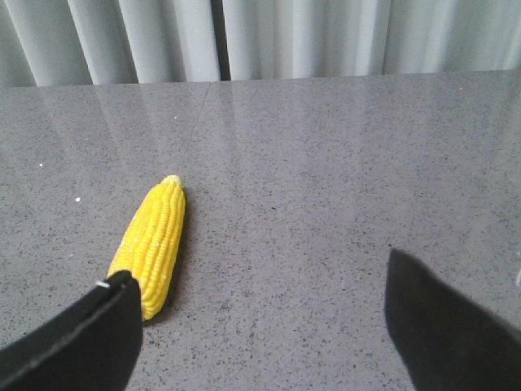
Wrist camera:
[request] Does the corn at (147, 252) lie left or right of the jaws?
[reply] Left
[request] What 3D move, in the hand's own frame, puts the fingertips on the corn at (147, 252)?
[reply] 9.7 cm to the left / 9.9 cm down / 19.8 cm forward
